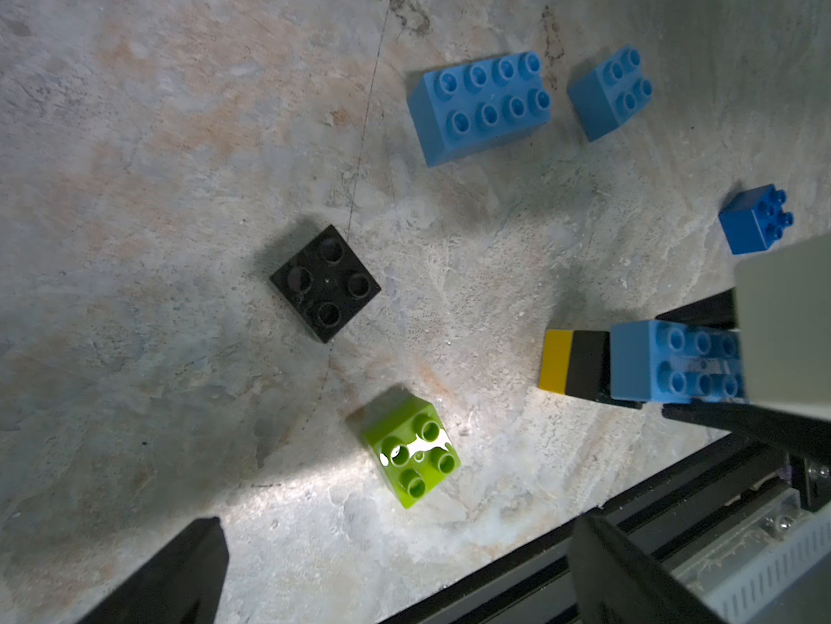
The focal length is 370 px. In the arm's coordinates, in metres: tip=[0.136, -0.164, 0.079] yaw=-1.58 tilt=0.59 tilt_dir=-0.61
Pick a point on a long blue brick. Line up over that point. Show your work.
Long blue brick: at (480, 104)
Going straight down, the gripper lands at: (338, 448)
Error right in the picture ~ 0.061 m
Error up in the picture ~ 0.145 m
Picture right, in the arm's axes = (cos(yaw), sin(yaw)) = (cos(-1.58), sin(-1.58)) = (-0.009, -1.000)
Picture up, in the arm's axes = (-sin(yaw), cos(yaw)) = (1.000, -0.009)
Move = error right * picture right + error up * picture up = 0.061 * (-0.009, -1.000) + 0.145 * (1.000, -0.009) = (0.144, -0.062) m
Goal = tip + move = (0.136, -0.164) + (0.144, -0.062) = (0.280, -0.226) m
Distance to move = sqrt(0.144**2 + (-0.062)**2) = 0.157 m
Lined up already (within 0.02 m)? 0.157 >= 0.02, so no
